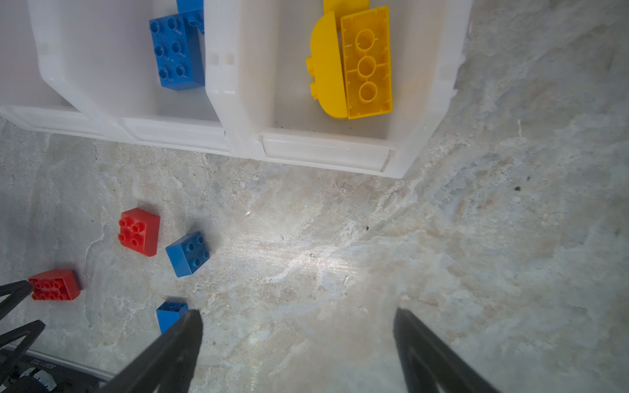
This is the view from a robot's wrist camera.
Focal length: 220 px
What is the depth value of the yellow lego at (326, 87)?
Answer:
15.7 cm
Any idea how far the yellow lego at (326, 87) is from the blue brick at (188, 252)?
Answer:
19.3 cm
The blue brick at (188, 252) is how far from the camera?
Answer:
22.3 cm
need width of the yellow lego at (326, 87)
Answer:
2.4 cm
